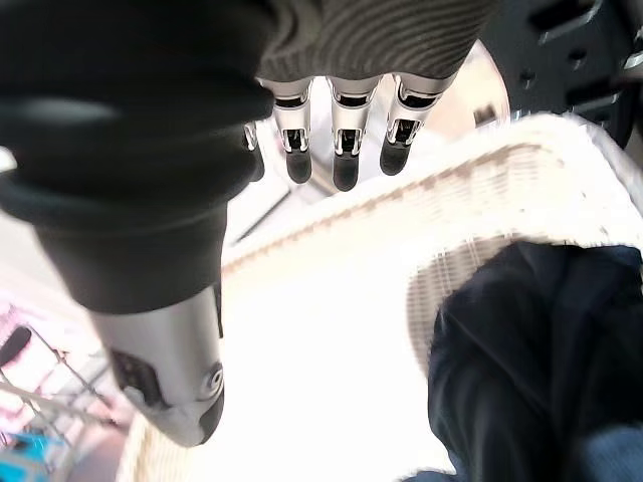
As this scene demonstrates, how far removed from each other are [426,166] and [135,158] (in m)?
0.273

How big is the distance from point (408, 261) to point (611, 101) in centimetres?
18.7

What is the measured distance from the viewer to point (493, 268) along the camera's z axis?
0.183 metres

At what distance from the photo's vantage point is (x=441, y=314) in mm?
188

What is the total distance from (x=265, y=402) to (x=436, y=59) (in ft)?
1.104

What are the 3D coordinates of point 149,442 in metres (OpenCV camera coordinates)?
(-0.184, 0.218, 0.372)

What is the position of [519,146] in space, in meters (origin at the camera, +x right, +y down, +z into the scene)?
(0.168, -0.087, 0.251)

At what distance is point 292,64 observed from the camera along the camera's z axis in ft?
0.251

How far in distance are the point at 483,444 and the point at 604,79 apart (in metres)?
0.265

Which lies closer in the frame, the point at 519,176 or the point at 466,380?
the point at 466,380

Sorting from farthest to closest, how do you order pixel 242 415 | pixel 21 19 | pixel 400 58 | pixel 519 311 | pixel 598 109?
pixel 242 415 → pixel 598 109 → pixel 519 311 → pixel 400 58 → pixel 21 19

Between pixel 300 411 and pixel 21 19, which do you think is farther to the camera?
pixel 300 411

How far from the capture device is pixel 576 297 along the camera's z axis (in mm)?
146

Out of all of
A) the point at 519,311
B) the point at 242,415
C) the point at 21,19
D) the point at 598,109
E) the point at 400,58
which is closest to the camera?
the point at 21,19

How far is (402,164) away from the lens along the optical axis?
0.536ft

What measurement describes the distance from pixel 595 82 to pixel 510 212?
0.348ft

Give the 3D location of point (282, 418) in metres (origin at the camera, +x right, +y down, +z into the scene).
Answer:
(-0.023, 0.161, 0.316)

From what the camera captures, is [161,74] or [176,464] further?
[176,464]

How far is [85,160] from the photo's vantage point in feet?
0.150

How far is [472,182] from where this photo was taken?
10.68 inches

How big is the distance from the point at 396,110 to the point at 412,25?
71 mm

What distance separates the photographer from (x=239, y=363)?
1.232 feet

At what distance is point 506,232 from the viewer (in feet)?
0.850
